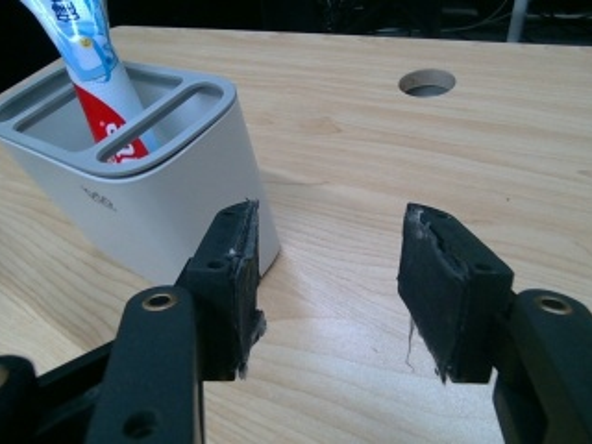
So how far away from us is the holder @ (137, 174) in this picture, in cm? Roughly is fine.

From the viewpoint of this photo, the holder @ (137, 174) is 16 centimetres away.

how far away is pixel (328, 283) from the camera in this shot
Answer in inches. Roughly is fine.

The distance between the lens and pixel (328, 283) is 9 inches.

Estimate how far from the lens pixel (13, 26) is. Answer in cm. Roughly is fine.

Pixel (13, 26) appears at a camera distance of 74 centimetres.

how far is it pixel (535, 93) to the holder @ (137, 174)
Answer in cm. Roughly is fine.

The distance of pixel (535, 93) from the holder @ (137, 174) is about 32 centimetres.

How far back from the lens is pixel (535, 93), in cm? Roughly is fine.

The estimated depth of pixel (535, 93) from the camera is 32 centimetres.

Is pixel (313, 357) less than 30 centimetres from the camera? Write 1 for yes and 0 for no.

1

